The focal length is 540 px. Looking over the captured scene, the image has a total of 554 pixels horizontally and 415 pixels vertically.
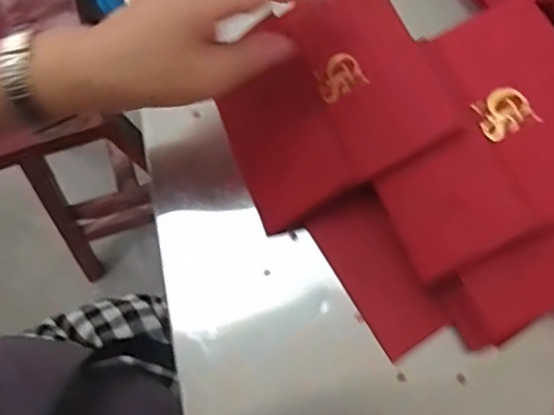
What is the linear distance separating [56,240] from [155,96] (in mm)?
1108

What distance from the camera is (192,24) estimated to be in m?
0.28

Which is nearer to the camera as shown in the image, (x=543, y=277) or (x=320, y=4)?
(x=543, y=277)

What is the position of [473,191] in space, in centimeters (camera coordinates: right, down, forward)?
(11.1, -0.9, 29.7)

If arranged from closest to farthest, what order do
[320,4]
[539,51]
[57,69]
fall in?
[57,69] → [539,51] → [320,4]

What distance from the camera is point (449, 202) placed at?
300 millimetres

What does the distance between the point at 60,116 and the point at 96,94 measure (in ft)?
0.09

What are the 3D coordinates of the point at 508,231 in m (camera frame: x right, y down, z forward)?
(0.127, 0.013, 0.289)

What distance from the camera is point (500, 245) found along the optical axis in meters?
0.29

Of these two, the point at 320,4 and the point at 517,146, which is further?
the point at 320,4

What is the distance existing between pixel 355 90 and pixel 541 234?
0.463ft

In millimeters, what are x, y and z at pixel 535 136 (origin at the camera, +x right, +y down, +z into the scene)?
(151, -42, 304)

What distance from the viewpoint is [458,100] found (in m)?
0.32

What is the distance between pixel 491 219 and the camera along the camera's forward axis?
0.29 m

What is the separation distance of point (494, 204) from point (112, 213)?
31.72 inches

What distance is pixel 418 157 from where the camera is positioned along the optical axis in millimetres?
315

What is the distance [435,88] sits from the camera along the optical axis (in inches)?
12.78

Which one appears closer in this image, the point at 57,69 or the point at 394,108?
the point at 57,69

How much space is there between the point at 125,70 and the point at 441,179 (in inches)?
7.14

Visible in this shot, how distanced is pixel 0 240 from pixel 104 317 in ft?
2.94

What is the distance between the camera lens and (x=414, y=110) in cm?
32.4

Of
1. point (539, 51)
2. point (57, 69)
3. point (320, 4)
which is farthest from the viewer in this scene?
point (320, 4)

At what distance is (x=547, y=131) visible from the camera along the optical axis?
0.30 m
